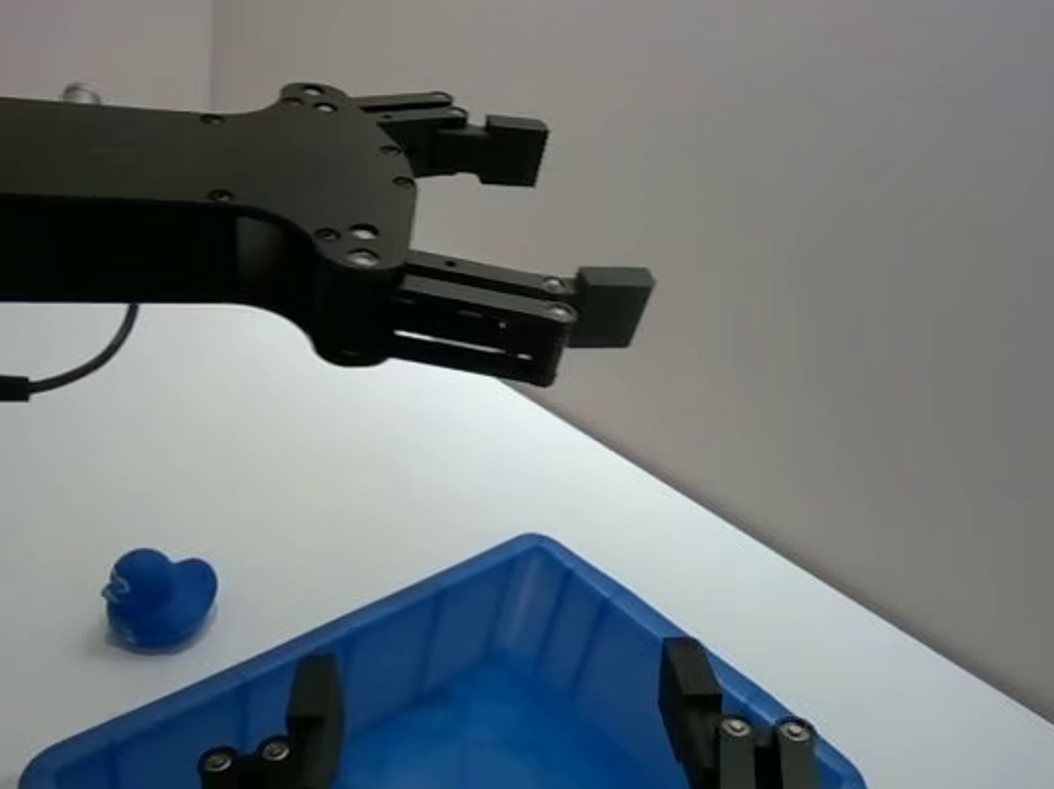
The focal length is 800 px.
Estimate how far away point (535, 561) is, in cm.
37.2
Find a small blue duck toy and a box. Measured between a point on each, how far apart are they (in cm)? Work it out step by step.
Small blue duck toy: at (156, 597), depth ≈ 36.8 cm
Box: at (440, 642), depth ≈ 35.1 cm
Gap in the image plane ≈ 13.3 cm
Depth gap = 36.8 − 35.1 = 1.7 cm
Straight-line distance = √(gap in the image plane² + depth gap²) = √(13.3² + 1.7²) = 13.4 cm
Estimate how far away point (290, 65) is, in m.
0.801
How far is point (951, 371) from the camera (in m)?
0.450
